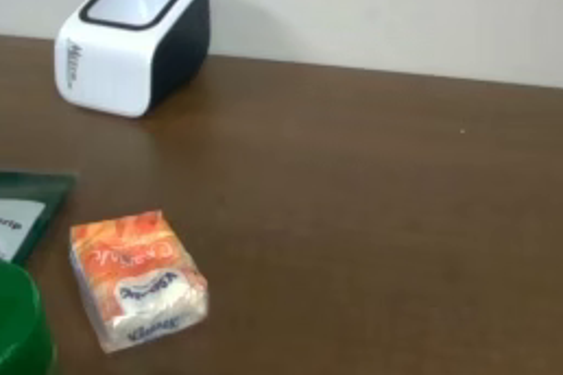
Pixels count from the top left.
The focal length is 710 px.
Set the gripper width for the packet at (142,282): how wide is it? Roughly 2.2 in
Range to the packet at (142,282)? Roughly 13.3 in
